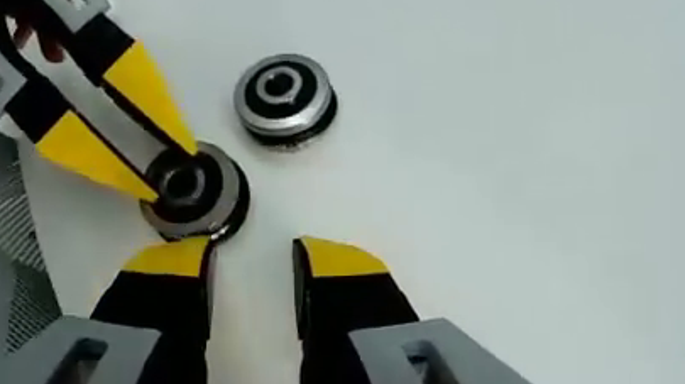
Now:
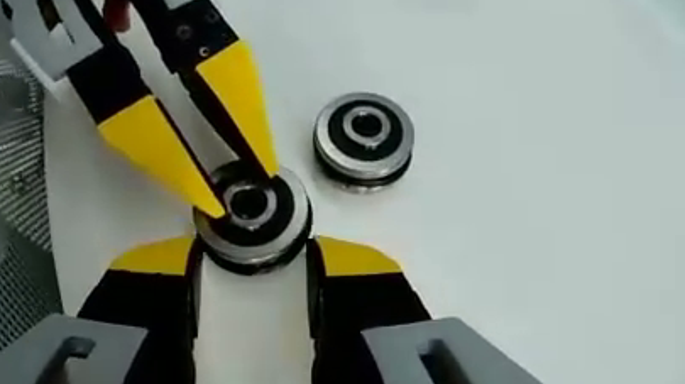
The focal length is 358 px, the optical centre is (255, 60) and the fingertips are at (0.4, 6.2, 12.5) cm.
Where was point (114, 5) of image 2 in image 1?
[47, 43]
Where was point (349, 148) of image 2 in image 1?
[267, 110]
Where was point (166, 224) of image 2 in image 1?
[129, 221]
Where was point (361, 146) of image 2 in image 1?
[278, 105]
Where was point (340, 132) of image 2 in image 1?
[256, 98]
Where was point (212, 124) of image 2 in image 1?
[138, 123]
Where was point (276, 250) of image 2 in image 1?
[217, 220]
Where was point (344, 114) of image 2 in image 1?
[256, 80]
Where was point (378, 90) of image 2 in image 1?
[288, 49]
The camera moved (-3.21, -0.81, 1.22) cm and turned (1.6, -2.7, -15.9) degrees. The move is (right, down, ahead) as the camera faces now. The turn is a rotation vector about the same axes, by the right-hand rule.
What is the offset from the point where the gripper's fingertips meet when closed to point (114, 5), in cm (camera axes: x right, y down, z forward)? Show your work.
Match in image 1: (47, 43)
Lens distortion: too large to triangulate
Estimated depth ≈ 17.0 cm
Right of the camera ≈ -7.2 cm
Down from the camera ≈ -2.8 cm
From the fingertips = (right, down, depth) - fingertips = (-7.2, -2.8, 17.0) - (0.4, 6.2, 12.5) = (-7.6, -9.0, 4.5) cm
Between the fingers? no
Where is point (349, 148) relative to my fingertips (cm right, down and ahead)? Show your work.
Match in image 1: (267, 110)
Lens distortion: small
Without the rotation = (267, 110) rotated by (-1.6, 2.7, 15.9) degrees = (268, 124)
Shift in x = 268 - 349 = -81 px
Pixels from centre = 268 - 255 = 13 px
Depth = (focal length · move right - pixels from centre · move ahead) / shift = (358 · (-3.21) - 13 · 1.22) / (-81) = (-1149.18 - 15.86) / (-81) = -1165.04 / (-81) = 14.4 cm
Right of the camera ≈ 3.9 cm
Down from the camera ≈ 3.7 cm
From the fingertips = (right, down, depth) - fingertips = (3.9, 3.7, 14.4) - (0.4, 6.2, 12.5) = (3.5, -2.5, 1.9) cm
Between the fingers? no
